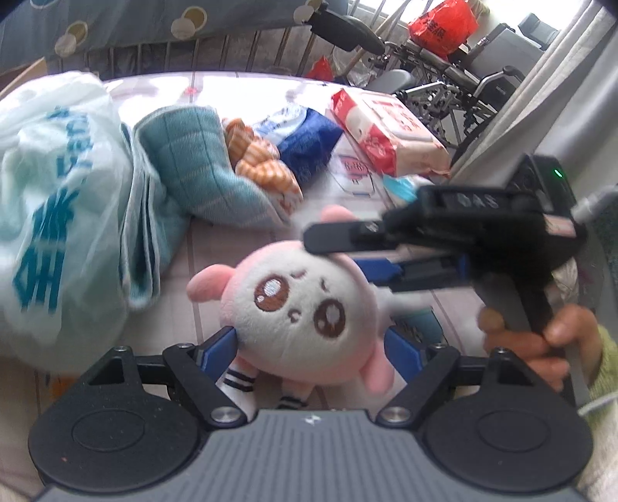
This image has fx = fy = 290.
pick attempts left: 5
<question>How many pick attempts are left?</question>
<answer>There are 5 pick attempts left.</answer>
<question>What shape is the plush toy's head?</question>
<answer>It's round.</answer>
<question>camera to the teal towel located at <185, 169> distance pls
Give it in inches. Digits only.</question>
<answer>7.9</answer>
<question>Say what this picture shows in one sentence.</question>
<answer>A gripper camera view of a pink and white plush toy on a cluttered table, with a hand holding a black device on the right.</answer>
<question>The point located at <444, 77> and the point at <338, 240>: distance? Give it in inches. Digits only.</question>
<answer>43.7</answer>
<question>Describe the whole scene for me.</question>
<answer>A table holds a pink and white plush toy, a bluish towel, a plastic bag with teal lettering, and some packets. Black gripper jaws reach in from the bottom, and a hand holds another black device on the right. Behind the table there are metal bars, a grey curtain and some wheeled equipment with a red bag on it.</answer>
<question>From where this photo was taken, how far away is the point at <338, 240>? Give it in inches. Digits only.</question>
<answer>6.3</answer>
